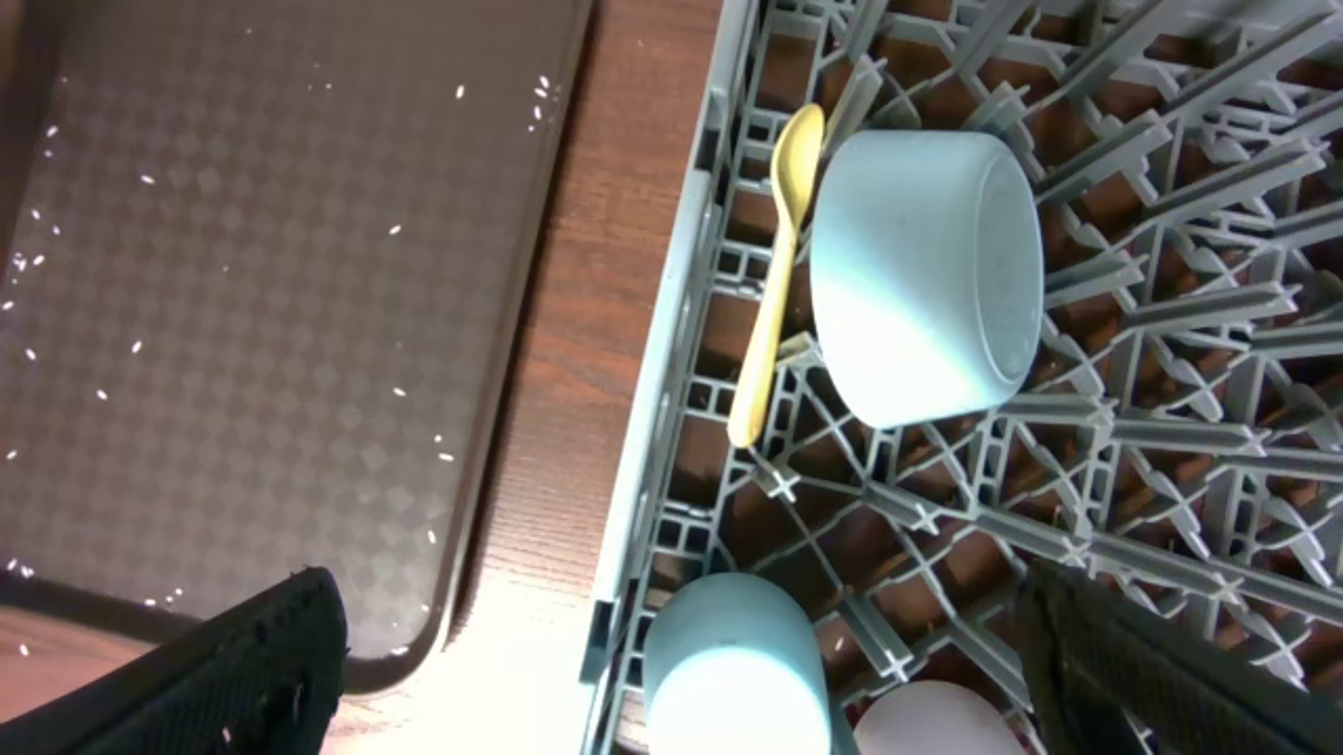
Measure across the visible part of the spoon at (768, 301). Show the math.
Physical size: about 15.6 cm
Opposite edges: (743, 446), (804, 107)
Apparent size = sqrt((804 - 743)^2 + (446 - 107)^2) = 344 px
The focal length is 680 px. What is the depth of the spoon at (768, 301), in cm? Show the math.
Depth = focal length * physical size / apparent size = 680 * 15.6 / 344 = 30.8 cm
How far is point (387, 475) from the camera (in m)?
0.348
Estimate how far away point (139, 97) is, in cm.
36.5
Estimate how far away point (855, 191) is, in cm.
23.2
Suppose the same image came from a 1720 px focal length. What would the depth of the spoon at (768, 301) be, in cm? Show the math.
Depth = focal length * physical size / apparent size = 1720 * 15.6 / 344 = 78.0 cm
